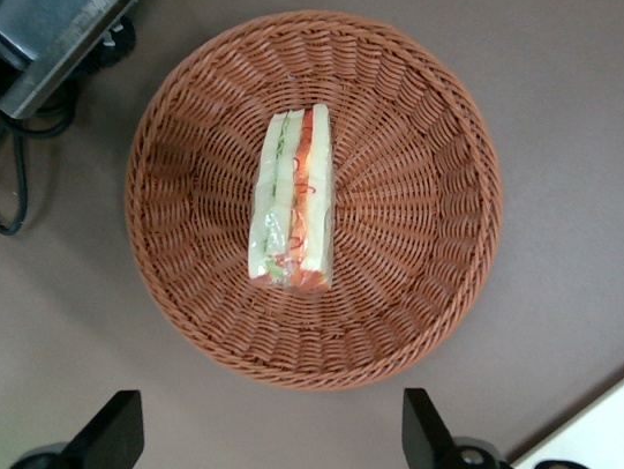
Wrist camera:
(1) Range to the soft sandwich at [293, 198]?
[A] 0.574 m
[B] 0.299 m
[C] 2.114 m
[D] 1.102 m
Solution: [B] 0.299 m
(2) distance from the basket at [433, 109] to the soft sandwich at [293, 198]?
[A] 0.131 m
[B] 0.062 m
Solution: [A] 0.131 m
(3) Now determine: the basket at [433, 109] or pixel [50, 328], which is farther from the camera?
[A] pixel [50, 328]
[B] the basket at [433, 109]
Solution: [A] pixel [50, 328]
